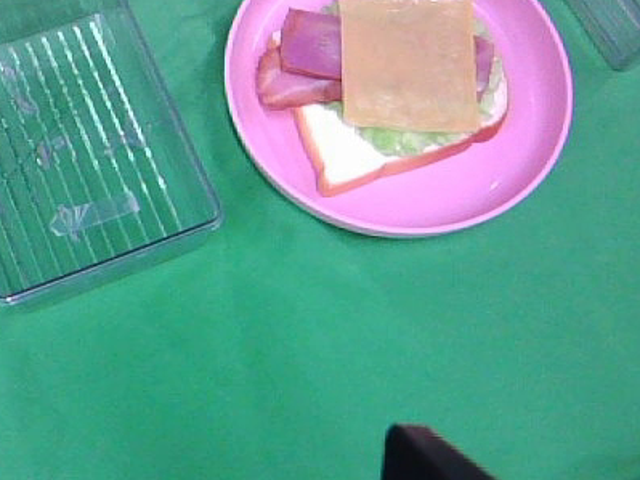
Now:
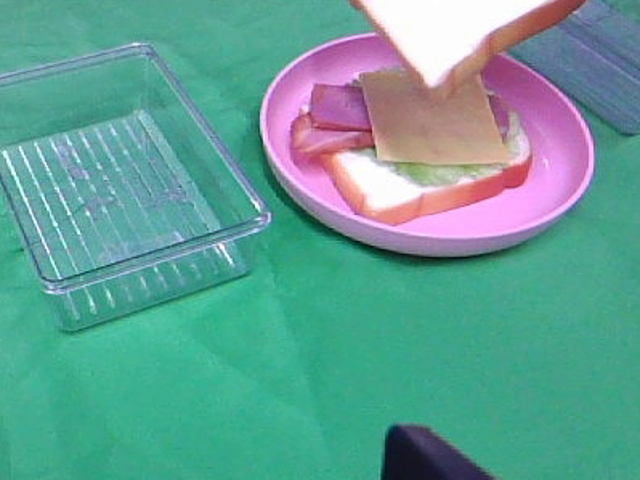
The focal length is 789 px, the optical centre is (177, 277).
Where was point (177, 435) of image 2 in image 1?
[124, 425]
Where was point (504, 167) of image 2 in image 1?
[474, 131]
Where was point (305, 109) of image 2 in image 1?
[276, 40]
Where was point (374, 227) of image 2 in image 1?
[333, 210]
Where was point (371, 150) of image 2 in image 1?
[339, 105]
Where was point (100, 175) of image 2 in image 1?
[50, 109]
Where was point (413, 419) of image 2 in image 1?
[338, 412]
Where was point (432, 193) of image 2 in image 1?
[395, 162]
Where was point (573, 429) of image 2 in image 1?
[478, 424]
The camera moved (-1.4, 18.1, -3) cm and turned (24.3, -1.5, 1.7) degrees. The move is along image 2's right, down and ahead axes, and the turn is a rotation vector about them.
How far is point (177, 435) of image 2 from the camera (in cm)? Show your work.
Same point in image 1: (124, 425)
Lens distortion: small
Corrected for the turn = (124, 425) rotated by (-24.3, 1.5, -1.7) degrees = (148, 829)
Shift in y = 829 - 435 = 394 px
Pixels from centre = 829 - 277 = 552 px
Depth = (focal length × move down - pixels from centre × move ahead) / shift = (789 × 18.1 - 552 × (-3)) / 394 = (14280.9 - (-1656)) / 394 = 15936.9 / 394 = 40.4 cm
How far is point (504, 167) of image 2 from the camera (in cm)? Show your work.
Same point in image 1: (474, 131)
Lens distortion: small
Corrected for the turn = (474, 131) rotated by (-24.3, 1.5, -1.7) degrees = (502, 462)
Shift in y = 462 - 167 = 295 px
Pixels from centre = 462 - 277 = 185 px
Depth = (focal length × move down - pixels from centre × move ahead) / shift = (789 × 18.1 - 185 × (-3)) / 295 = (14280.9 - (-555)) / 295 = 14835.9 / 295 = 50.3 cm
